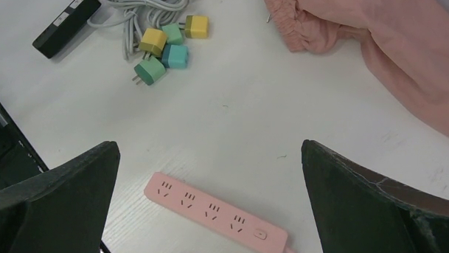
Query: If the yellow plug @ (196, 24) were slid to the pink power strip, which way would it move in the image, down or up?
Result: down
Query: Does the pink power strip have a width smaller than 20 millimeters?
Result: nope
